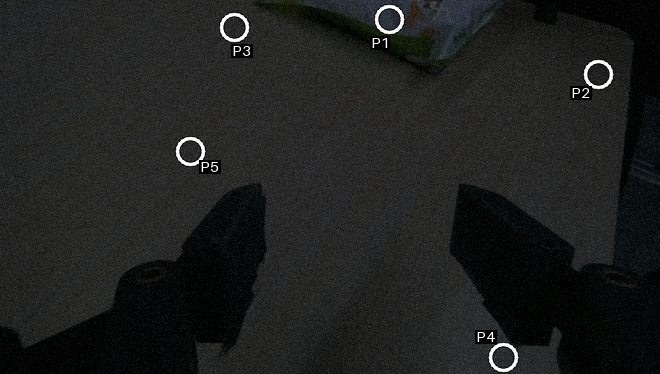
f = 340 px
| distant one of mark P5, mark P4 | Mark P5 |
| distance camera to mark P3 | 30.0 cm |
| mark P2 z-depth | 28.6 cm |
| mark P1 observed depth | 26.6 cm |
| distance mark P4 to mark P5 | 20.0 cm |
